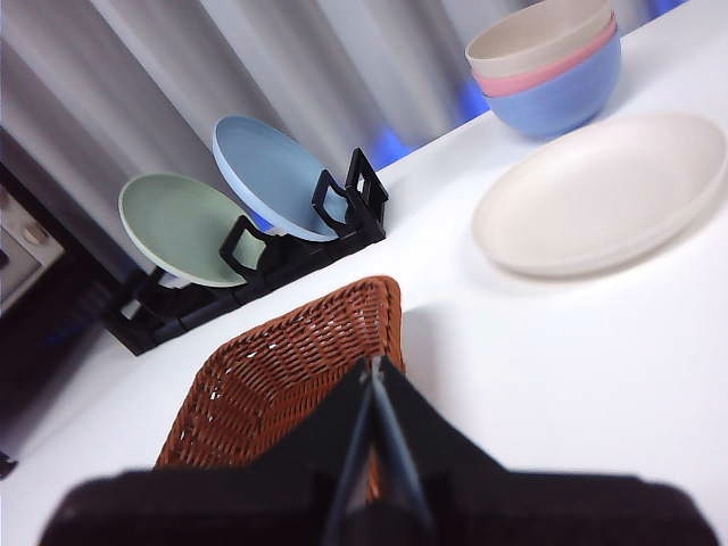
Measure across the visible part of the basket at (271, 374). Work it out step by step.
True span ≈ 20.5 cm
Edges: (164, 446), (399, 306)
Span in the image = √((399 − 164)² + (446 − 306)²) = 274 px
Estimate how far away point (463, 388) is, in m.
0.359
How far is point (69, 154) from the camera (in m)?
0.847
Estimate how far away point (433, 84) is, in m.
0.761
